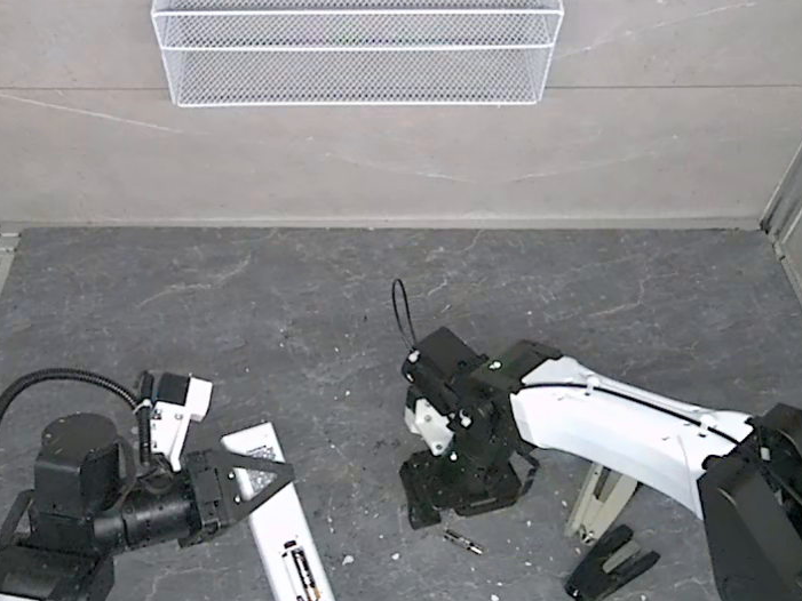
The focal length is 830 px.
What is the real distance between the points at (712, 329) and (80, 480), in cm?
85.6
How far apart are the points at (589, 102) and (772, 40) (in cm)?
22.7
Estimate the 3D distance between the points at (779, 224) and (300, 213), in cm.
71.4
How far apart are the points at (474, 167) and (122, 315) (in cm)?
53.2
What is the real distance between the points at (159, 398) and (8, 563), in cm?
18.6
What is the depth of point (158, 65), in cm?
90.6
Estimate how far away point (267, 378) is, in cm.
106.5
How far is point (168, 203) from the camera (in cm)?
123.7
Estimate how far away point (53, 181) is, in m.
1.201
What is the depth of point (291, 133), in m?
1.145
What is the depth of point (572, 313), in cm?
113.4
